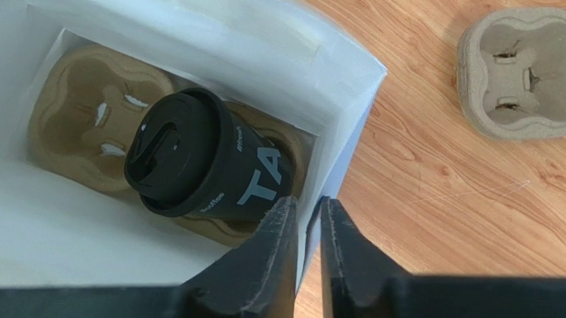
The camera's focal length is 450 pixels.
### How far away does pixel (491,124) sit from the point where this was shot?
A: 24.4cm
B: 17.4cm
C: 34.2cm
C

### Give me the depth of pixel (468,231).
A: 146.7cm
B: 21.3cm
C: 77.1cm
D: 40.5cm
D

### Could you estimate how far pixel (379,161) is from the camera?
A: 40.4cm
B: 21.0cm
A

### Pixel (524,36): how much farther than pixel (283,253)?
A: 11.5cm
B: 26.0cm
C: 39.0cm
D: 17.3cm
B

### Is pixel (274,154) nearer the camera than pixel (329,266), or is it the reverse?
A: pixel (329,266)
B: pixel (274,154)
A

